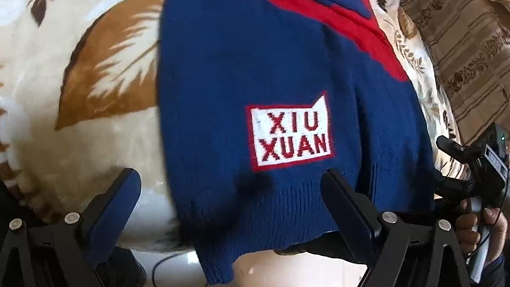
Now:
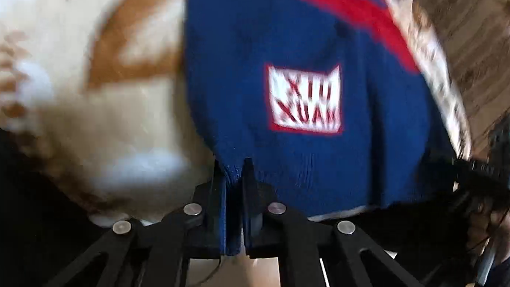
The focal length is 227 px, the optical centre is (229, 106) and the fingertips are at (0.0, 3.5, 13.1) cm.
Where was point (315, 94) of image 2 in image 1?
[300, 124]
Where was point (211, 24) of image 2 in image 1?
[187, 50]
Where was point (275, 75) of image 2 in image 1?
[257, 115]
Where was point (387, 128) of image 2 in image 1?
[375, 145]
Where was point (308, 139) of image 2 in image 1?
[294, 172]
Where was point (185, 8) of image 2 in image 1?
[161, 33]
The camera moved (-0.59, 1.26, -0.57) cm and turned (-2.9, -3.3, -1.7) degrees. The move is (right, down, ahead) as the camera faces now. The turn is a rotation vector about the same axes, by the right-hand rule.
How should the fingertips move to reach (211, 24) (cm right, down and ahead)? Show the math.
Same point in image 1: (187, 50)
Lens distortion: too large to triangulate
Depth ≈ 16.2 cm
Right of the camera ≈ -1.4 cm
Down from the camera ≈ -6.2 cm
Offset = (right, down, depth) - fingertips = (-1.4, -6.2, 16.2) - (0.0, 3.5, 13.1) = (-1.4, -9.7, 3.1) cm
Between the fingers? no
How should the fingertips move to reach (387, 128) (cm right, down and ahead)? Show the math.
Same point in image 1: (375, 145)
Lens distortion: too large to triangulate
Depth ≈ 17.9 cm
Right of the camera ≈ 15.1 cm
Down from the camera ≈ 2.1 cm
Offset = (right, down, depth) - fingertips = (15.1, 2.1, 17.9) - (0.0, 3.5, 13.1) = (15.1, -1.4, 4.8) cm
Between the fingers? no
